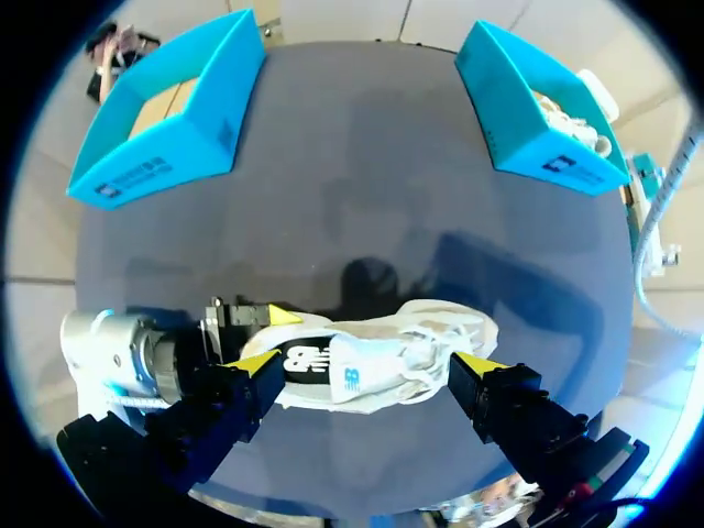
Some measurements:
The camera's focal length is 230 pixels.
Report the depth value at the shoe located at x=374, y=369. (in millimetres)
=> 185mm
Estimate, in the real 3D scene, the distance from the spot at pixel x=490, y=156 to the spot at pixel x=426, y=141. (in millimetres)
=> 117mm
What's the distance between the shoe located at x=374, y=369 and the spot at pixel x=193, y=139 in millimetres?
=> 312mm
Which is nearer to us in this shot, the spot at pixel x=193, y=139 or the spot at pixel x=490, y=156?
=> the spot at pixel x=193, y=139
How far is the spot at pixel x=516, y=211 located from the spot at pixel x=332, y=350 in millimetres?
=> 343mm
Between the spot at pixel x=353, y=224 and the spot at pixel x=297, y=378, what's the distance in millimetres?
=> 196mm
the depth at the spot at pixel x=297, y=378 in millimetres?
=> 229mm
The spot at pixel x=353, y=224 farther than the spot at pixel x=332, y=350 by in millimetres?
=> 111mm
